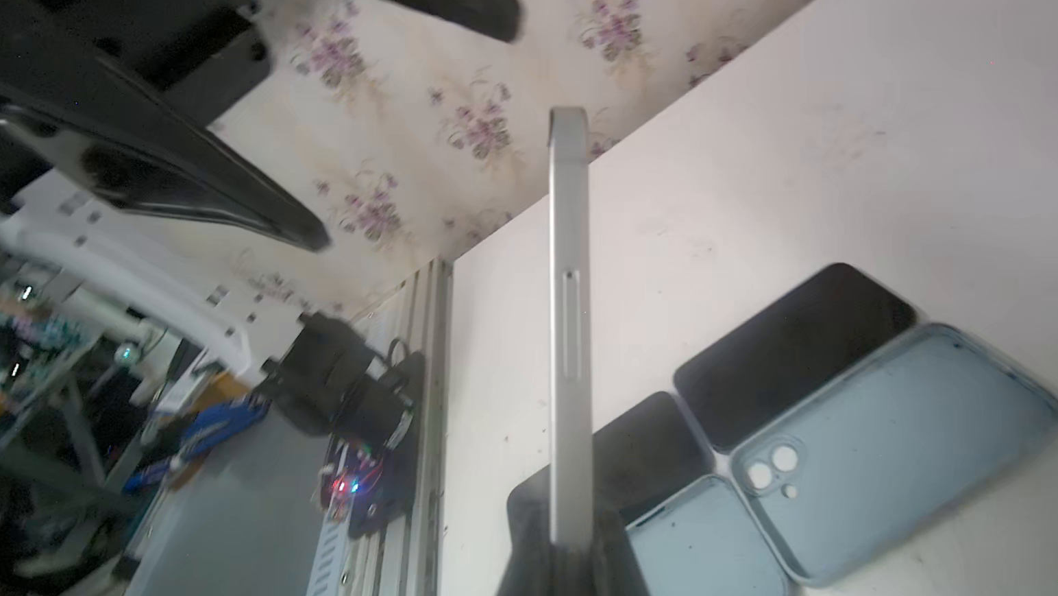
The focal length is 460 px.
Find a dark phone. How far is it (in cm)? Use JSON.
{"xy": [834, 319], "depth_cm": 30.4}
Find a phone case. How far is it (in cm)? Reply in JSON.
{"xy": [908, 431], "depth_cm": 24.5}
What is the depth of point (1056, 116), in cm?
31.8
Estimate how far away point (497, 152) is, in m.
0.703
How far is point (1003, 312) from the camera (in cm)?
26.0
